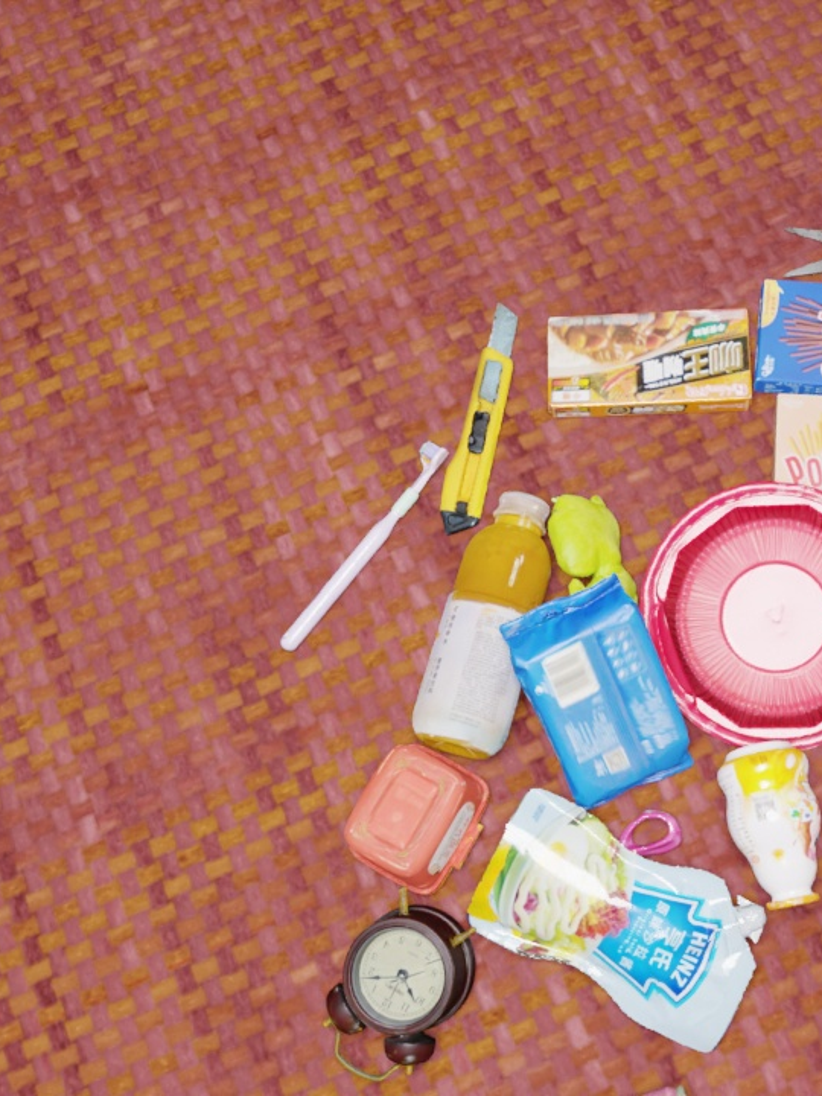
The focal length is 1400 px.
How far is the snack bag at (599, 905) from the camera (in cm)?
93.6
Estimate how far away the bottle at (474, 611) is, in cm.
99.0
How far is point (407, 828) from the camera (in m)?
0.909
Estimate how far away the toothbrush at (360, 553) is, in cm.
103.8
